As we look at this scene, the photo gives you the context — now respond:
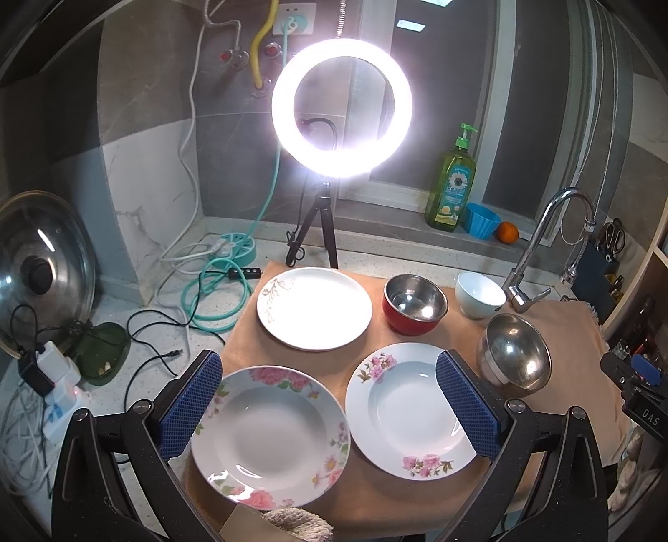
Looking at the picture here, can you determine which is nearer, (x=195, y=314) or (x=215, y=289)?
(x=195, y=314)

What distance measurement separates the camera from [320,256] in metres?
0.61

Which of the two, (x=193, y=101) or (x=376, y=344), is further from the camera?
(x=193, y=101)

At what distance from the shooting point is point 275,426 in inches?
10.45

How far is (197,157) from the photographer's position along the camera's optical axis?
1.746 feet

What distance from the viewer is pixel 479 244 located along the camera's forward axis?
605 millimetres

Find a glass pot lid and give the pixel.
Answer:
[42,271]

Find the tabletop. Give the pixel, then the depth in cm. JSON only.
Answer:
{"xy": [166, 333], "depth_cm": 38.2}

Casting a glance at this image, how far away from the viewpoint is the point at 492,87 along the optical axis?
442 millimetres

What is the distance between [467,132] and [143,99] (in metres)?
0.71

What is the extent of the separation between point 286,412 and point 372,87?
693mm

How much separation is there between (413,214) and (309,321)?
1.486 ft

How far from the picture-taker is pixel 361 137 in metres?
0.59

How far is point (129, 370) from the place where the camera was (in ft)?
1.01

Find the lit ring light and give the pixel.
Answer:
(341,107)

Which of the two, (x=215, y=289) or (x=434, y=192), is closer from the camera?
(x=215, y=289)

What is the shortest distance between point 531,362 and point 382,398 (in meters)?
0.26

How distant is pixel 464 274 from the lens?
1.531ft

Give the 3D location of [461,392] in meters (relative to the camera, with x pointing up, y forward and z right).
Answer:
(-0.044, 0.081, 0.050)

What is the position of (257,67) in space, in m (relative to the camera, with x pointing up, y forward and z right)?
(0.416, 0.369, -0.144)
